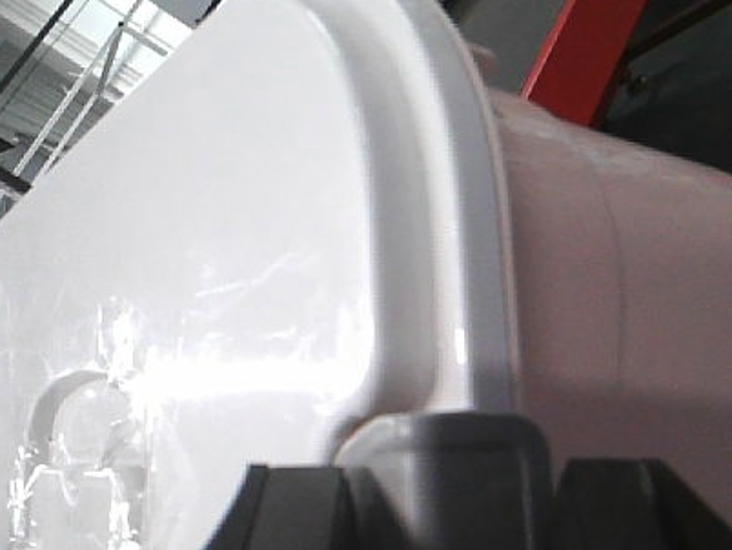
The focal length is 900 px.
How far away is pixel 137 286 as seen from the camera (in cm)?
19.0

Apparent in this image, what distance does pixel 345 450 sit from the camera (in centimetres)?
11.7

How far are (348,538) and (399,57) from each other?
76 millimetres

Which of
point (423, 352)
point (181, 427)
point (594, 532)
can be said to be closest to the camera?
point (594, 532)

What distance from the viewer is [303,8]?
153 mm

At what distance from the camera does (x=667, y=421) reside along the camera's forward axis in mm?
132

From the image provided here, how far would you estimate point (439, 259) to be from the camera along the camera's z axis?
127mm

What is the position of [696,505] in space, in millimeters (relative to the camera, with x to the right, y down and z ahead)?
(35, 25, 94)

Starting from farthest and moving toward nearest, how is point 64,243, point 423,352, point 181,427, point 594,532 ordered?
point 64,243, point 181,427, point 423,352, point 594,532

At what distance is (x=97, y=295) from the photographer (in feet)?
0.677

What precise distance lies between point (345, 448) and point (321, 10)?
0.245 feet

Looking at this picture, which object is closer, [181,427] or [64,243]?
[181,427]

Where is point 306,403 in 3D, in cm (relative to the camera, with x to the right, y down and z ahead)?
(-0.9, 1.9, 13.3)

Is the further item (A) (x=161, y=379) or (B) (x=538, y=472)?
(A) (x=161, y=379)

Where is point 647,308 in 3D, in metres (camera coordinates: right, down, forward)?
(0.043, 0.005, 0.136)

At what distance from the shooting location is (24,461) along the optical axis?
0.222 metres

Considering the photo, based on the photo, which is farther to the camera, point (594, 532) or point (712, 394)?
point (712, 394)

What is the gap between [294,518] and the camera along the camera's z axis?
0.310 feet

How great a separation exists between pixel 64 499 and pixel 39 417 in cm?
3.0

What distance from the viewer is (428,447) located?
10.4 centimetres

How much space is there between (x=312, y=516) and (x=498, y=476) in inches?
0.86
